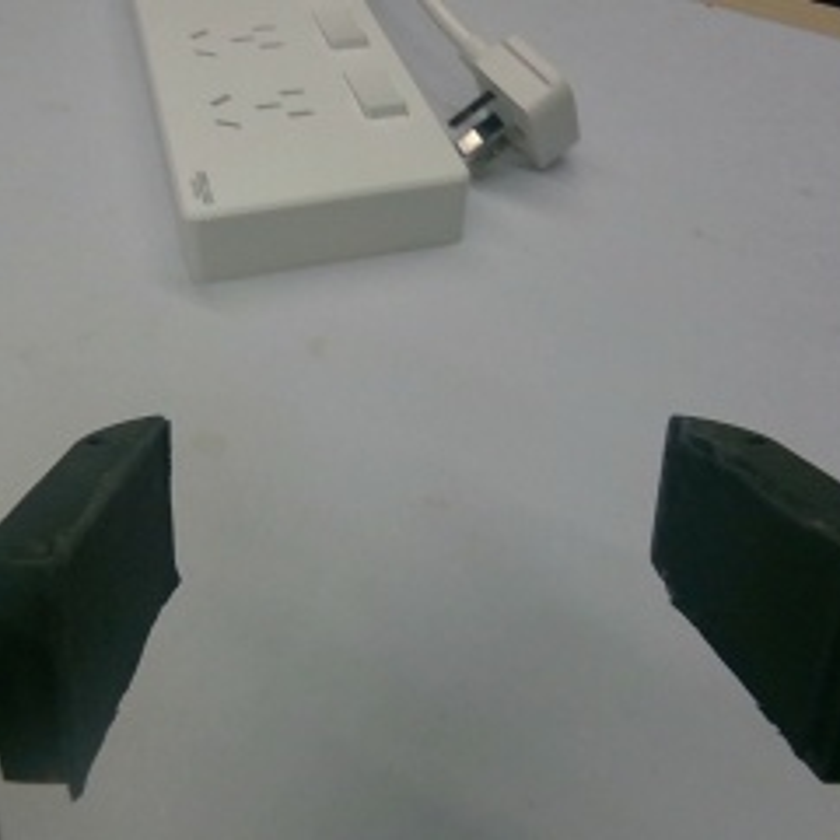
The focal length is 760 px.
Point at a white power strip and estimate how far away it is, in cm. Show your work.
Position in the image: (316, 169)
Edge pixels: (167, 141), (423, 101)
Size in the image = √((423 - 167)² + (141 - 101)²) = 259 px
Real size ≈ 8.3 cm
Depth = focal length · real size / size in the image = 760 · 8.3 / 259 = 24.4 cm
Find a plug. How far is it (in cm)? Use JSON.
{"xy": [519, 113], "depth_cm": 24.6}
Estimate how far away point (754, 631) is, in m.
0.080
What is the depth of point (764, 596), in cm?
7.8
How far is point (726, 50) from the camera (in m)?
0.324
